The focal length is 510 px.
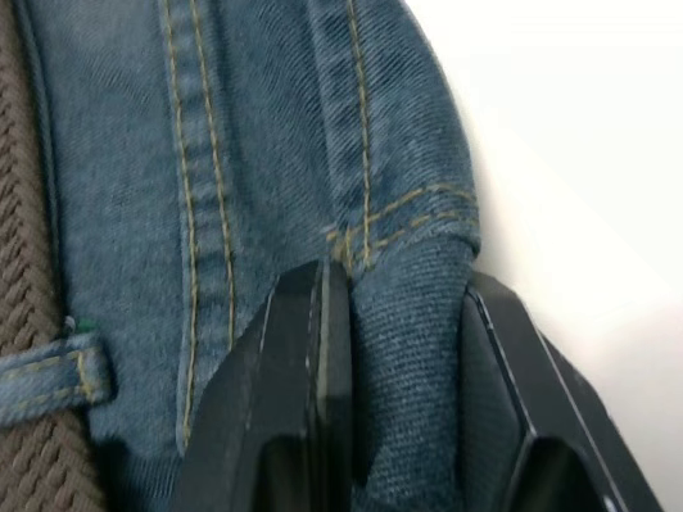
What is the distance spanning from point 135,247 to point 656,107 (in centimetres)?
10.5

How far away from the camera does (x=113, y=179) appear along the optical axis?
0.11 meters

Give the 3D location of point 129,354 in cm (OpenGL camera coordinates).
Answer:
(-4.1, -1.9, -9.7)

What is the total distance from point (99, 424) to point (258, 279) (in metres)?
0.04

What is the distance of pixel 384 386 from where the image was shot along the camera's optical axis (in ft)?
0.23

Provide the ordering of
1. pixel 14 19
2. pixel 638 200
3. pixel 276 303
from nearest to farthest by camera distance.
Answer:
pixel 276 303, pixel 638 200, pixel 14 19

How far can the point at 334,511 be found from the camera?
0.200 feet

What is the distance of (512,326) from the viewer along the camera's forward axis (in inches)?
2.67

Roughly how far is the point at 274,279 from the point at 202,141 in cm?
3.4

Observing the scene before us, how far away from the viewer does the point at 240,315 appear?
94 mm

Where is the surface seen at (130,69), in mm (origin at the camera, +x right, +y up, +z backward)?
(-48, 42, -115)

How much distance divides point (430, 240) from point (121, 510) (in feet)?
0.24

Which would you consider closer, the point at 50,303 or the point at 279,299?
the point at 279,299

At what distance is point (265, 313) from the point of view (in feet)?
0.23

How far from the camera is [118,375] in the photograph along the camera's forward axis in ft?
0.32

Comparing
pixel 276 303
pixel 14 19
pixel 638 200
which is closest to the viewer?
pixel 276 303

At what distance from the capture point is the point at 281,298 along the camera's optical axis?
72 millimetres

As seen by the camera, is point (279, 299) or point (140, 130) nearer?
point (279, 299)

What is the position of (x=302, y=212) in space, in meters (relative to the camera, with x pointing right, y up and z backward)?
(-0.008, 0.008, -0.099)

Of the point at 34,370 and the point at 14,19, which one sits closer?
the point at 34,370

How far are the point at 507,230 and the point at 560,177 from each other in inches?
0.56

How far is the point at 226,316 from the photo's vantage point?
95mm

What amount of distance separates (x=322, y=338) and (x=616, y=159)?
0.07 m
